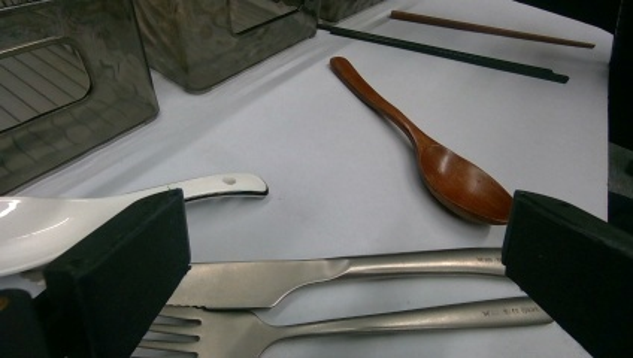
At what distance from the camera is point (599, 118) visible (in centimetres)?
28.0

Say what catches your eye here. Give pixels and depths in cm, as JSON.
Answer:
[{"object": "steel knife", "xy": [336, 270], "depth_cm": 14.6}]

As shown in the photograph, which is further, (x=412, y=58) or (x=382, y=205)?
(x=412, y=58)

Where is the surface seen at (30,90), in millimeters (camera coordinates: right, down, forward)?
(-176, -55, 198)

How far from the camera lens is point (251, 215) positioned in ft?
0.54

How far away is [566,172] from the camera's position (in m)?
0.23

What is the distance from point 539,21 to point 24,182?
0.55 metres

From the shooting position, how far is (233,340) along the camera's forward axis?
0.405 ft

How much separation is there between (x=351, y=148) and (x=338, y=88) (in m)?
0.07

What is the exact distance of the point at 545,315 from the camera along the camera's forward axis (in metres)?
0.15

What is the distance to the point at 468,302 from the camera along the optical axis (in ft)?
0.48

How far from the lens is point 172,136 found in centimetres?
19.4

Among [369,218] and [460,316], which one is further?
[369,218]

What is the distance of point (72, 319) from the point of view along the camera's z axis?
0.174 ft

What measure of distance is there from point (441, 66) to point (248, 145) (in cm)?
20.8

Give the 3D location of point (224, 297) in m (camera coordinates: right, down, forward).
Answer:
(-0.038, 0.049, 0.133)

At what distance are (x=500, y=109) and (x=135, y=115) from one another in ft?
0.89

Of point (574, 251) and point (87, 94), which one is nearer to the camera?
point (574, 251)
